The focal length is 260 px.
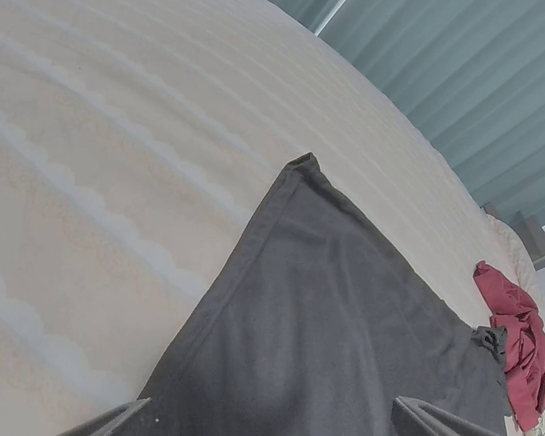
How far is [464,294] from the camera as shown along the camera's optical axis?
1.321 feet

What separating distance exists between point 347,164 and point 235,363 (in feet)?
1.044

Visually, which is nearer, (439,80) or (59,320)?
(59,320)

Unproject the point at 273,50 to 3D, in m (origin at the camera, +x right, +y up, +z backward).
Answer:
(0.003, 0.360, -0.529)

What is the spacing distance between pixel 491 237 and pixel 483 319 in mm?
686

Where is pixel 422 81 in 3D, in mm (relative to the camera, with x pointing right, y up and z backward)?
(761, 739, -1214)

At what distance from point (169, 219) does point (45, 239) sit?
0.079 meters

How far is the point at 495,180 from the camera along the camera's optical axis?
4.293 ft

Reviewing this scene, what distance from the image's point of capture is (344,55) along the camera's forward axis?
4.259 feet

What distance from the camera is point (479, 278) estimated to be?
0.472 meters

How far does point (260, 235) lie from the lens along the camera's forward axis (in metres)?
0.201

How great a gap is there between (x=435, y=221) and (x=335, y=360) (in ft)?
1.498

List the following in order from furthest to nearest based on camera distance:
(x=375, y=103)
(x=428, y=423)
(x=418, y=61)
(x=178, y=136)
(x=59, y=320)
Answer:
(x=418, y=61)
(x=375, y=103)
(x=178, y=136)
(x=59, y=320)
(x=428, y=423)

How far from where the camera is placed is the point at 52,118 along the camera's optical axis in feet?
0.538

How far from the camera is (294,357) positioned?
0.152 m

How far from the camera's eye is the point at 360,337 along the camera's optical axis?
0.193 metres

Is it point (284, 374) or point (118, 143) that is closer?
point (284, 374)

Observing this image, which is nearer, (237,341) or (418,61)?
(237,341)

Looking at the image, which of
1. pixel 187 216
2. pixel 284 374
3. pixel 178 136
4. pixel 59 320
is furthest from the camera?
pixel 178 136

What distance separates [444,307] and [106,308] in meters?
0.394

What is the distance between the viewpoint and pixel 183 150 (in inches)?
8.51

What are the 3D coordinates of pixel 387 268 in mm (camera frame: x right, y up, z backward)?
(128, -52, -272)

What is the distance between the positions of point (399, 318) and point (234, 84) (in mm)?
342
